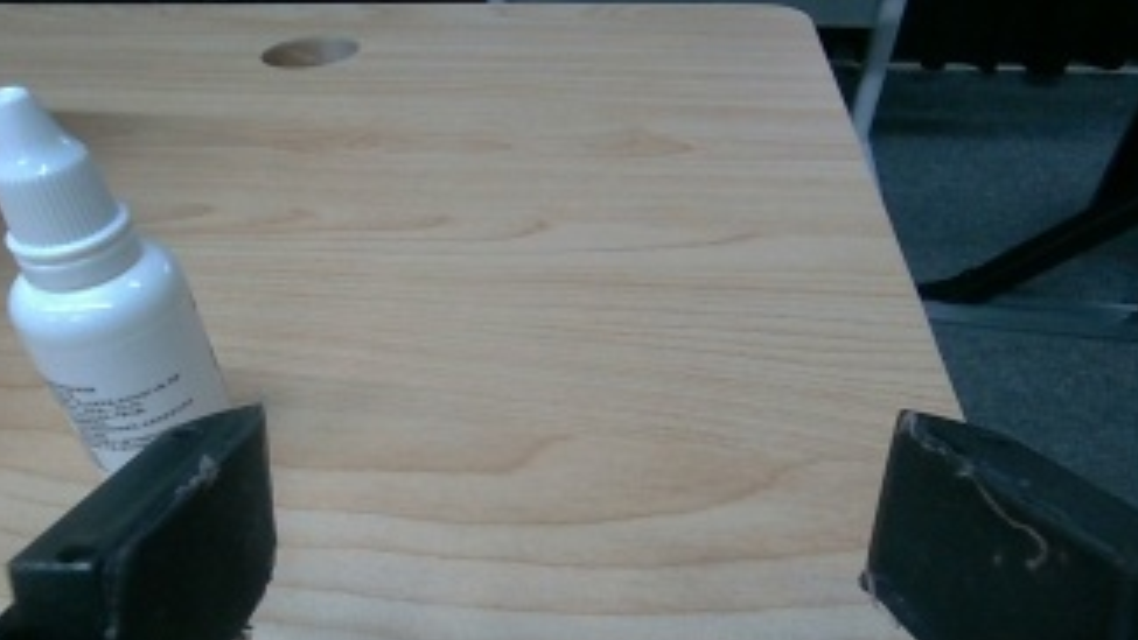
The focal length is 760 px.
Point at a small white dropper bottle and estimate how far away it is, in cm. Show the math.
Location: (89, 320)
Opposite edges: (8, 306), (135, 232)
Span in the image = sqrt((135 - 8)^2 + (306 - 232)^2) = 147 px
Physical span ≈ 2.7 cm
Distance from the camera = focal length * physical span / span in the image = 760 * 2.7 / 147 = 14.0 cm
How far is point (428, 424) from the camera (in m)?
0.181
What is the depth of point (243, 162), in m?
0.290
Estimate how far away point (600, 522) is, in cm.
15.8
